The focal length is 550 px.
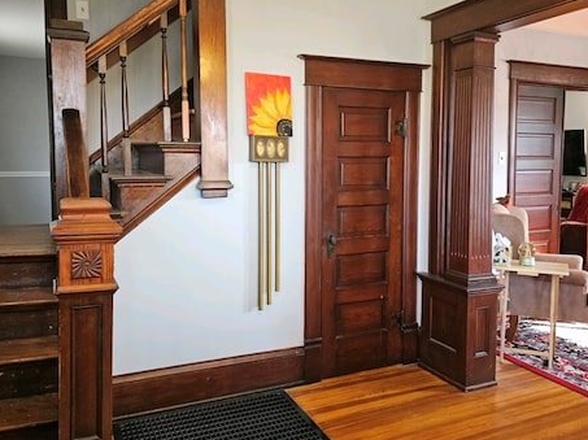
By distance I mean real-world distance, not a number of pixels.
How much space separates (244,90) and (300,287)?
1287mm

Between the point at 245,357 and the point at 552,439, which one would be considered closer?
the point at 552,439

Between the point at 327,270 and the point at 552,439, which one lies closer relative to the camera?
the point at 552,439

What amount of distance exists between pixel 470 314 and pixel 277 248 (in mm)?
1294

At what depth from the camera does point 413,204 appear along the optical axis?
3812mm

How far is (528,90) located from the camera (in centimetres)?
564

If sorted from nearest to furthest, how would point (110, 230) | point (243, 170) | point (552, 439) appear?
point (110, 230) < point (552, 439) < point (243, 170)

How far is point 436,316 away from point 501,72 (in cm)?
286

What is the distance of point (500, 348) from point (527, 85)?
9.75ft

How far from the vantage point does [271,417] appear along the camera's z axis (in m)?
3.15

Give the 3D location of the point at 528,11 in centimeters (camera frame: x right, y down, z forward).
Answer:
(126, -112, 283)

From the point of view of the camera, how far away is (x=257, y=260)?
3443 mm

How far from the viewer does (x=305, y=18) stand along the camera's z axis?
342cm

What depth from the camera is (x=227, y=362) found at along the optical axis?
342 centimetres

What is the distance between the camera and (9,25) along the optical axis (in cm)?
658

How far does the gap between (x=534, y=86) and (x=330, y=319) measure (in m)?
3.65

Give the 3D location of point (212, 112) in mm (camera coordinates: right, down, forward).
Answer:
(-464, -618, 3180)

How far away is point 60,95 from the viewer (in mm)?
2748

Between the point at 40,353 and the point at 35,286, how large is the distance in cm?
40

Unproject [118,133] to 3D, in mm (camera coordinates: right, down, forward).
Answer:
(-1135, -569, 3676)

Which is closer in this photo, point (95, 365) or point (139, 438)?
point (95, 365)

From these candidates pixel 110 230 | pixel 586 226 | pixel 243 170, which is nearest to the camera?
pixel 110 230

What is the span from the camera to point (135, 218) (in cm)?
309
